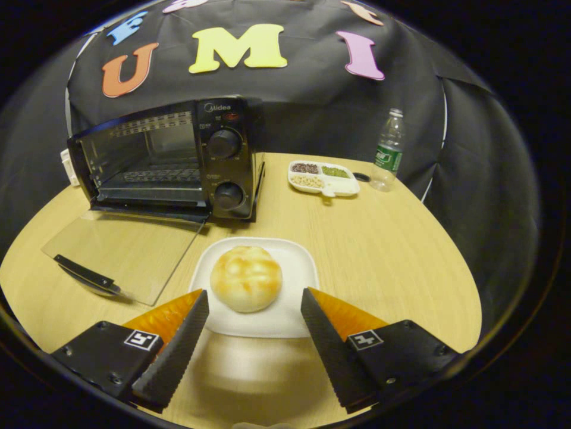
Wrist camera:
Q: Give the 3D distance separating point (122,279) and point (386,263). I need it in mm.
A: 384 millimetres
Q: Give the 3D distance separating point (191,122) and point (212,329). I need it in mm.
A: 274 millimetres
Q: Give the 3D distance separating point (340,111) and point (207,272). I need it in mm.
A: 678 millimetres
